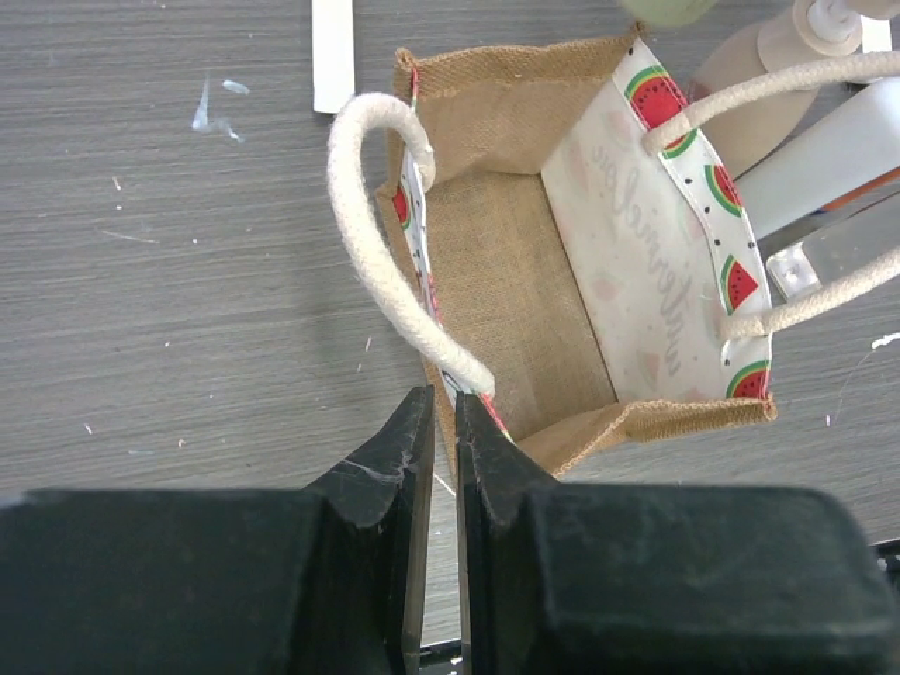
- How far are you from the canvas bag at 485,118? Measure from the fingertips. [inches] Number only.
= 8.7
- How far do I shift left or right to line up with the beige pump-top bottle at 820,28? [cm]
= right by 19.1
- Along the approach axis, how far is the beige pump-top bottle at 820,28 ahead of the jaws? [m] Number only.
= 0.220
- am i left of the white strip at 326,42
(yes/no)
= no
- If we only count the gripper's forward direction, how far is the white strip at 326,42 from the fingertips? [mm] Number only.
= 333
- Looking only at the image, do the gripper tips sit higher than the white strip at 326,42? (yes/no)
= no
